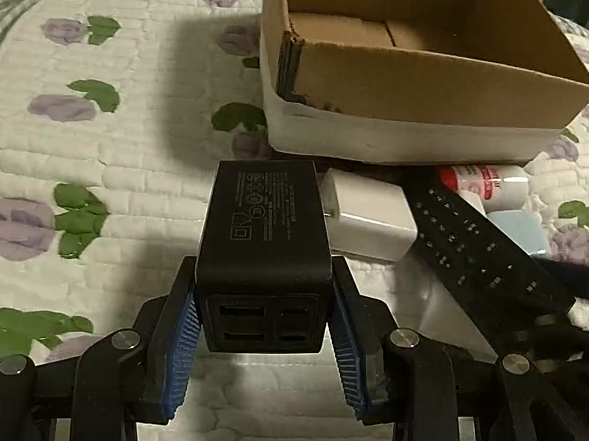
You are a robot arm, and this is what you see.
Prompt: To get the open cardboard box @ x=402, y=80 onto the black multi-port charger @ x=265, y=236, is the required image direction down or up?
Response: Down.

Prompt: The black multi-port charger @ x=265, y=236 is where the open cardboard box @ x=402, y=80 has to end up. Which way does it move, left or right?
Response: Left.

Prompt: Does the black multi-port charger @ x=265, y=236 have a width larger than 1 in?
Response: Yes.

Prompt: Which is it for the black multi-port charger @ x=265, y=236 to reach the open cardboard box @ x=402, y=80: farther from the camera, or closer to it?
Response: Farther.

